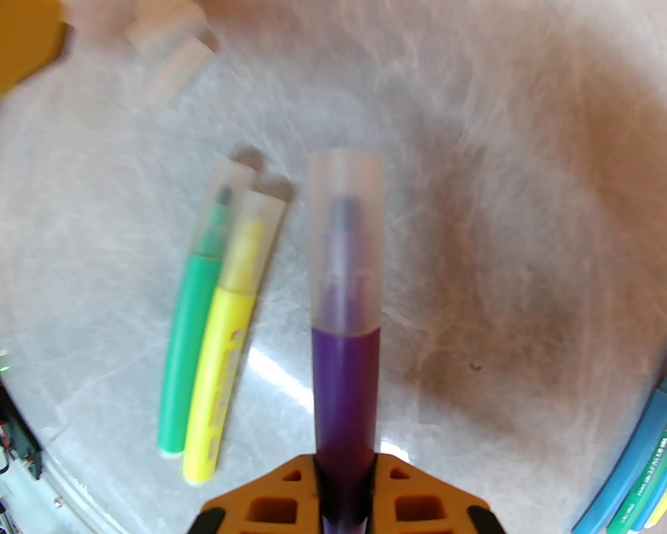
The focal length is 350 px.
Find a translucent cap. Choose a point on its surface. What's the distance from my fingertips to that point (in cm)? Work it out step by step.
Where the fingertips would meet: at (344, 459), depth ≈ 9.0 cm
Translucent cap: at (260, 212), depth ≈ 11.8 cm
Ahead = object depth − fingertip depth = 11.8 − 9.0 = 2.8 cm
Right of the fingertips ≈ -2.9 cm
Down from the fingertips ≈ -7.5 cm
Straight-line distance = √(ahead² + right² + down²) = √(2.8² + (-2.9)² + (-7.5)²) = 8.5 cm
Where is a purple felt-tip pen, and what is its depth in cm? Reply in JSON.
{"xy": [346, 186], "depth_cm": 6.5}
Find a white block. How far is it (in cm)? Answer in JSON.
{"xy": [190, 58], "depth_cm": 12.5}
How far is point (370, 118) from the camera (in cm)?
11.6
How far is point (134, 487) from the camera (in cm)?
15.8
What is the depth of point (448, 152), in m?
0.113
